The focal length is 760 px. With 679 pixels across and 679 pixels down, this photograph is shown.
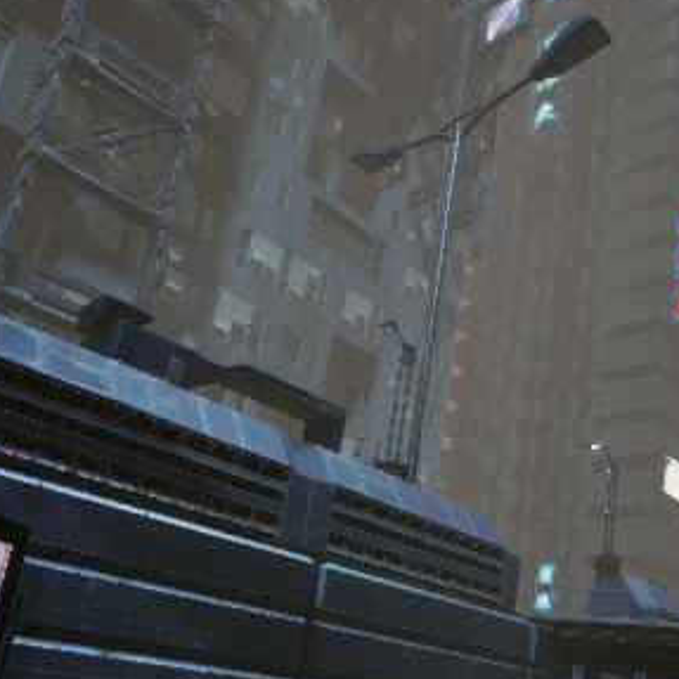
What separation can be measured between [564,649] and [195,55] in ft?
76.2

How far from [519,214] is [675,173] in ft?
34.9

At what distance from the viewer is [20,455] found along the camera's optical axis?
9.40 metres

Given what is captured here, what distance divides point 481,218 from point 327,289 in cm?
925

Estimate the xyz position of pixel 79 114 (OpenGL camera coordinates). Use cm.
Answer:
(-827, 684, -2556)

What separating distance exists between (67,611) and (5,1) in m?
24.2

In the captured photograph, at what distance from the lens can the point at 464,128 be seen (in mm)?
22172

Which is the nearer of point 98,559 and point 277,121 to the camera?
point 98,559

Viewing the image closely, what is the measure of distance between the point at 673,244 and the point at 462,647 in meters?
44.6

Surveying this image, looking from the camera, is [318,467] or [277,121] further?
[277,121]

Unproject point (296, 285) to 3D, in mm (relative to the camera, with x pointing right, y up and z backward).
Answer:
(-1776, 1986, -32266)

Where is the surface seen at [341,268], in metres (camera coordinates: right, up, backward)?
(0.09, 2.79, -34.10)

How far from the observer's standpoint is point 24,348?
1011cm

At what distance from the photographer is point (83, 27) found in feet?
82.5

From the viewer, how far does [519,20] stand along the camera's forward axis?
3740 cm

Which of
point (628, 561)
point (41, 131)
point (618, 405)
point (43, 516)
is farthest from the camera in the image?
point (618, 405)

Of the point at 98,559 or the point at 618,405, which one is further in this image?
the point at 618,405

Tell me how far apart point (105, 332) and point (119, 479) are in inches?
168

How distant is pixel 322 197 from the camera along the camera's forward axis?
112ft

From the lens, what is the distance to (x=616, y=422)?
157 feet

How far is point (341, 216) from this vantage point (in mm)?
35011

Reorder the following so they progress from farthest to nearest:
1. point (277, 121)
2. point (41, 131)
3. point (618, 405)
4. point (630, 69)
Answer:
point (630, 69) → point (618, 405) → point (277, 121) → point (41, 131)

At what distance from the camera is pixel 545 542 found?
1744 inches
